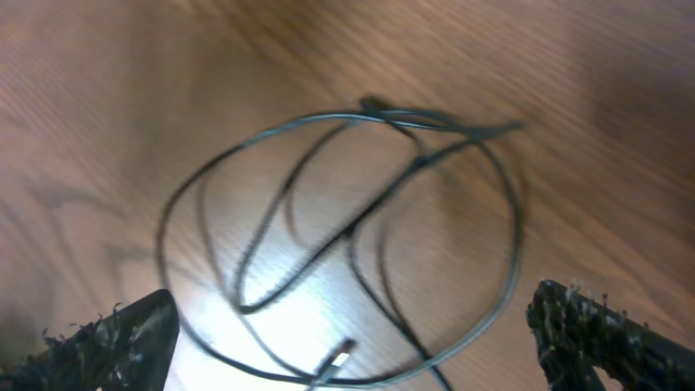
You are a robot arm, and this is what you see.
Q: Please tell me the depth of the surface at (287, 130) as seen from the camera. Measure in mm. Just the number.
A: 291
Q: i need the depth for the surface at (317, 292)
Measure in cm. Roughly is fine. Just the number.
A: 27
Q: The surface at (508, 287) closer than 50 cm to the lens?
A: yes
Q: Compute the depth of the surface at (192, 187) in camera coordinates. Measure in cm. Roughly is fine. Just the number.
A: 30
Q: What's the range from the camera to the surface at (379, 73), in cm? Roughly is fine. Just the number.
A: 28
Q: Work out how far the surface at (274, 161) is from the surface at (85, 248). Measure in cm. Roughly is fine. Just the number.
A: 19
